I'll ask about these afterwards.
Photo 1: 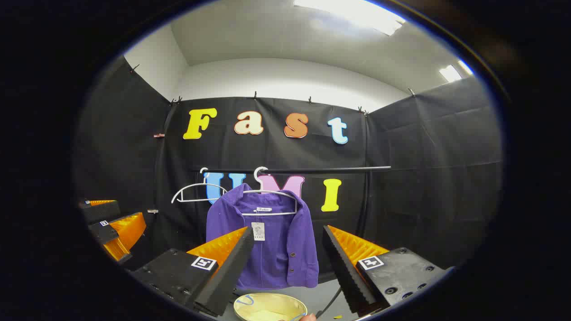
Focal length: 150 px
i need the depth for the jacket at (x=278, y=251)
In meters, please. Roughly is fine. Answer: 0.49 m
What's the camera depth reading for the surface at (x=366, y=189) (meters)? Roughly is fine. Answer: 1.12 m
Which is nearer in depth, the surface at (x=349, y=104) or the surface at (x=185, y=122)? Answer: the surface at (x=185, y=122)
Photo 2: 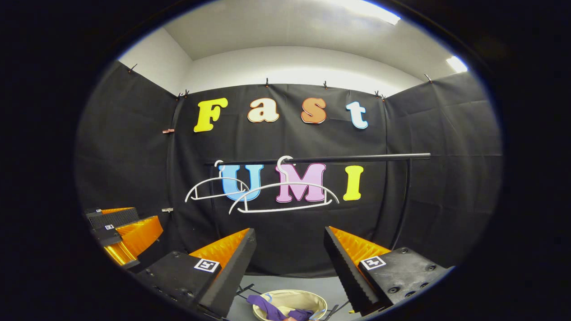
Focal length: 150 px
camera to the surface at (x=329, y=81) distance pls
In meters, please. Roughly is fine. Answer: 1.13 m
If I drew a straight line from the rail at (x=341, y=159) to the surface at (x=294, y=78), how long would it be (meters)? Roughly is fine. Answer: 1.15 m
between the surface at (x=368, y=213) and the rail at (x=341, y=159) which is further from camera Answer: the surface at (x=368, y=213)
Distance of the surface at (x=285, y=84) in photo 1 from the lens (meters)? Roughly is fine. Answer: 1.57 m
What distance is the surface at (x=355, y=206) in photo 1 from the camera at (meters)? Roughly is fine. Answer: 1.08 m
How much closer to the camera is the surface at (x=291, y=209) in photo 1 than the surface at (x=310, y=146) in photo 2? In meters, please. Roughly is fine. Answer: 0.47 m
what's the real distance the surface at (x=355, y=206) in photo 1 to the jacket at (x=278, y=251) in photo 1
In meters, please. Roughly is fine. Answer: 0.87 m
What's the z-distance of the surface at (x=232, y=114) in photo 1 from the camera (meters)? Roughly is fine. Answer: 1.05 m
